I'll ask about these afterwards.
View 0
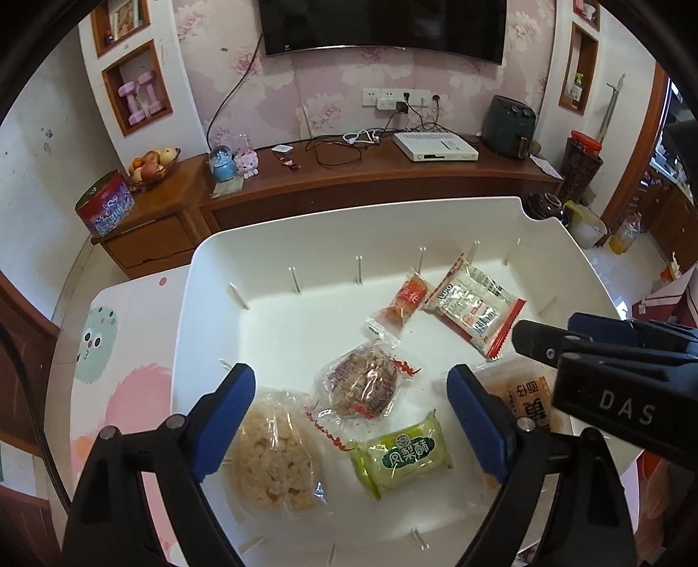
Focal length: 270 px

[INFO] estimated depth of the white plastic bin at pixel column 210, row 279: 19 cm
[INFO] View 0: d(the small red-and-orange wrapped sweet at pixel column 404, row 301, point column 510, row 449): 17 cm
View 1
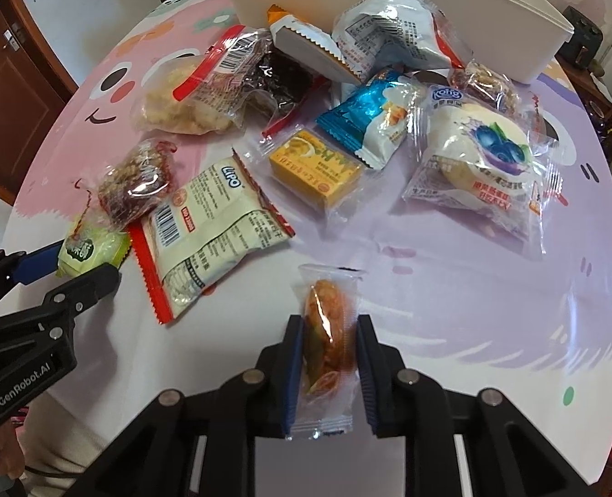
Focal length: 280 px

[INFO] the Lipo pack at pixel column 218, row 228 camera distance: 13 cm
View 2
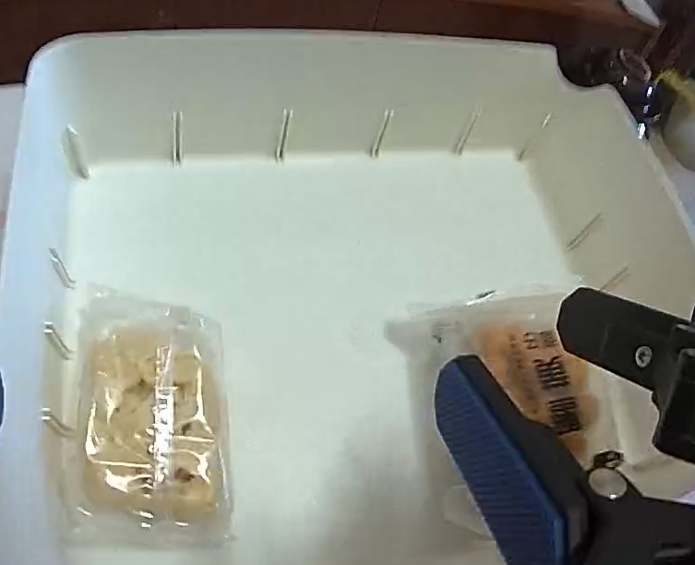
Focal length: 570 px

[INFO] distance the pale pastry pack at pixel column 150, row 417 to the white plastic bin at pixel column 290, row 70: 18 cm
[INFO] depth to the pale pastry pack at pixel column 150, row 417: 21 cm
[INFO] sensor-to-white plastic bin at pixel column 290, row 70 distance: 27 cm
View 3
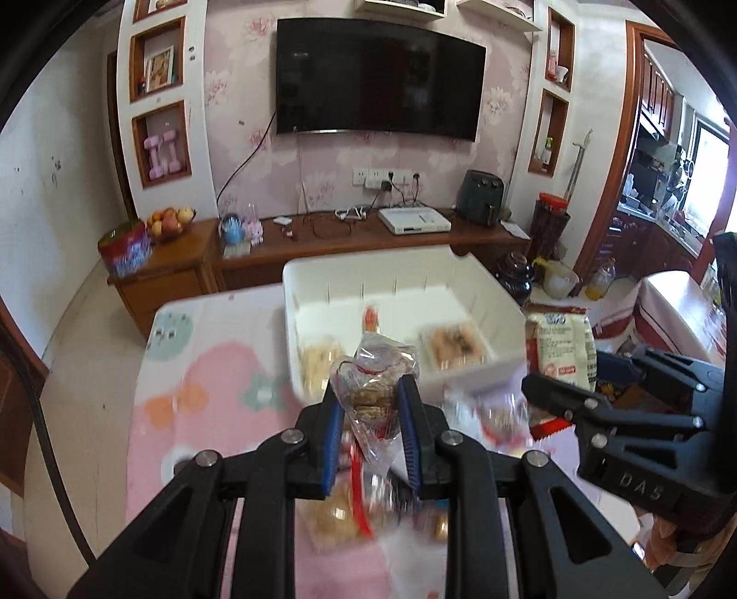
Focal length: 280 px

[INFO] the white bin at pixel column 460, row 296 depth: 50 cm
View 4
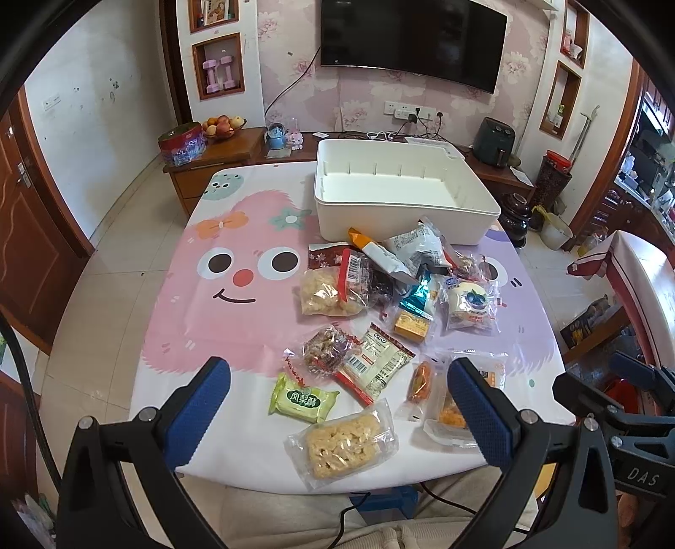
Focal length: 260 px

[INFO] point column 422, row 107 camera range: 128 cm
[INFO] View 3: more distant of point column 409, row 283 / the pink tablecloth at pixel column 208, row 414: Point column 409, row 283
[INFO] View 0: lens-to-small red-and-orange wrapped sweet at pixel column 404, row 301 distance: 22 cm
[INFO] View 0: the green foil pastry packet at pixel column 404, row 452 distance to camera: 16 cm
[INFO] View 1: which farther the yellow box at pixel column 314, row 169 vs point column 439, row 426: The yellow box at pixel column 314, row 169
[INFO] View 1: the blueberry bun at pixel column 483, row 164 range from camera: 11 cm
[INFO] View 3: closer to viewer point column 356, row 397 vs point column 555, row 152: Point column 356, row 397
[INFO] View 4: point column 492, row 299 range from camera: 33 cm
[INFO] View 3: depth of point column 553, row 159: 146 cm
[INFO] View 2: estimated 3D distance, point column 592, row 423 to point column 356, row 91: 21 cm
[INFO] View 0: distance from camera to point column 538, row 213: 92 cm
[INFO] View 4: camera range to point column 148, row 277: 121 cm
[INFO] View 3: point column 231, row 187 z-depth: 125 cm
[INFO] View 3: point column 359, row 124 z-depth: 116 cm
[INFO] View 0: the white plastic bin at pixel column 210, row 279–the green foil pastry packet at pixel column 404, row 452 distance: 19 cm
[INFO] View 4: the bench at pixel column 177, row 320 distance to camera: 33 cm
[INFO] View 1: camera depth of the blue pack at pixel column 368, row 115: 14 cm
